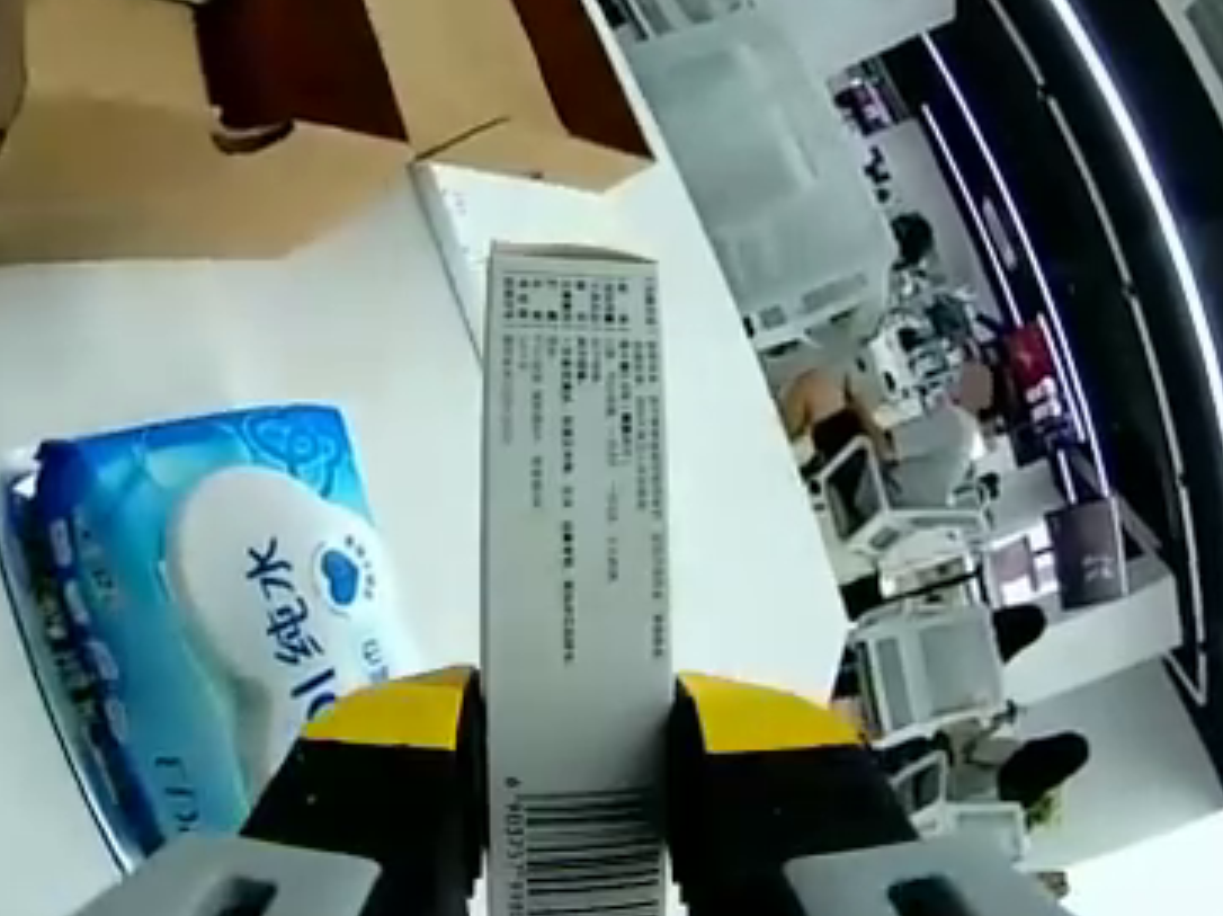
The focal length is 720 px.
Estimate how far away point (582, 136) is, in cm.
39.0
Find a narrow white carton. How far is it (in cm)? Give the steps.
Position in the image: (576, 481)
Endpoints: (484, 608), (667, 608)
Span in the image = 667 - 484 = 183 px
True span ≈ 2.6 cm
Depth = focal length · true span / span in the image = 720 · 2.6 / 183 = 10.2 cm
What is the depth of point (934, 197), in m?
4.502
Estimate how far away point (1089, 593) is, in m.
2.407
